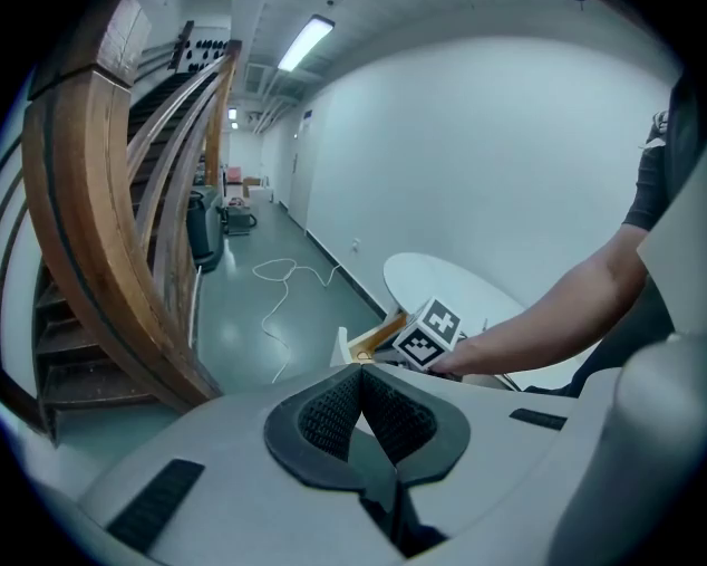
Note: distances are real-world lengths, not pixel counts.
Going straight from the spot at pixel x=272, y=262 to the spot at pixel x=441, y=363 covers 1819mm.
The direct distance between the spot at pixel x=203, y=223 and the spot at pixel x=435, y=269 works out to 1706mm.
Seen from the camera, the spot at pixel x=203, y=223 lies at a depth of 1100mm.
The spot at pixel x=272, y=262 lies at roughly 1706mm from the camera.
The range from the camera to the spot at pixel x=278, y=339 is 1030mm.
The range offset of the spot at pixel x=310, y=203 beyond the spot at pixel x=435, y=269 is 1590mm.
